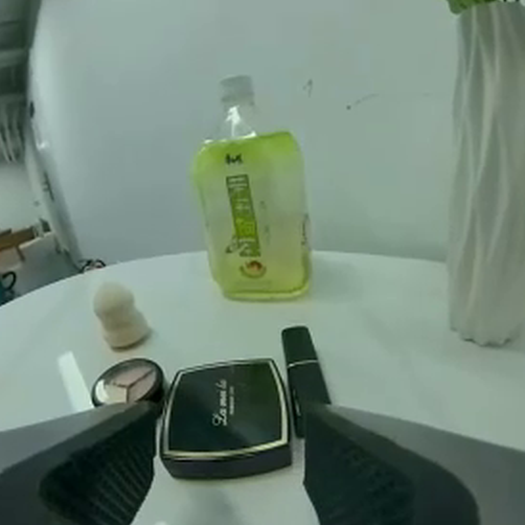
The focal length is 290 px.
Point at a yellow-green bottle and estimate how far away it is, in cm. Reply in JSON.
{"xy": [248, 175], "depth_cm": 23.0}
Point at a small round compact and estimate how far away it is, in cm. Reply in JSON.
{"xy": [136, 380], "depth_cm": 18.2}
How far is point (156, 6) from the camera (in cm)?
52.9
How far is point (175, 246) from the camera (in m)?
0.858
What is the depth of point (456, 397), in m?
0.136
